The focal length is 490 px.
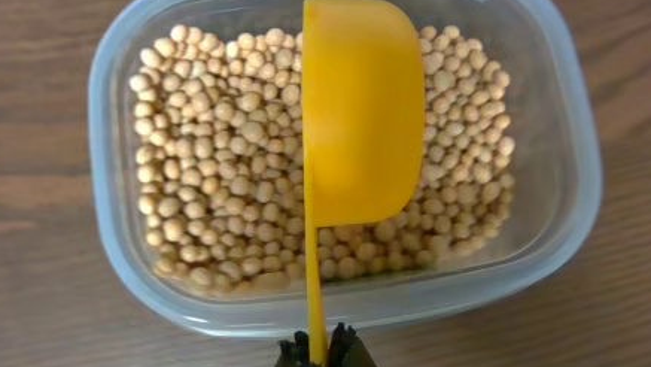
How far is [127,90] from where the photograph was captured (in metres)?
0.159

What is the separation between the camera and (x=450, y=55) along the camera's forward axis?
0.628 ft

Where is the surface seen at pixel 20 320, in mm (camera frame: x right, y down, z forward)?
(-131, 59, 199)

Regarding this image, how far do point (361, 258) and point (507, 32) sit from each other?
0.323ft

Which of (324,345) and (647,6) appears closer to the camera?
(324,345)

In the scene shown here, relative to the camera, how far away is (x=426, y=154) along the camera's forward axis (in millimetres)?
187

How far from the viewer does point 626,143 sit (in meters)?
0.254

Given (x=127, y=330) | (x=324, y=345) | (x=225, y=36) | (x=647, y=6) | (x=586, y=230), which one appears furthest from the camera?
(x=647, y=6)

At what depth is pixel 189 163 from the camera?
0.555ft

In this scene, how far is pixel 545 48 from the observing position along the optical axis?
0.569 feet

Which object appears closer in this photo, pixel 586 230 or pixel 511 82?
pixel 586 230

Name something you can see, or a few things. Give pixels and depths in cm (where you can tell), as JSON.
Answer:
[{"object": "scoop", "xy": [358, 108]}, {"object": "tub", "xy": [553, 242], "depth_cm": 15.8}]

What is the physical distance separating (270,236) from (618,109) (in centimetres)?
20.3

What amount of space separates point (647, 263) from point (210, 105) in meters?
0.218

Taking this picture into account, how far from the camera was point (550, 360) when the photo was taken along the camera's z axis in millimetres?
220

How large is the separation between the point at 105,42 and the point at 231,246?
0.253 ft

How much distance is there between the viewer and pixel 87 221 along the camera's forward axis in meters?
0.211

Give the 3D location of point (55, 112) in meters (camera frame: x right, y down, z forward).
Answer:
(-0.125, -0.033, 0.220)
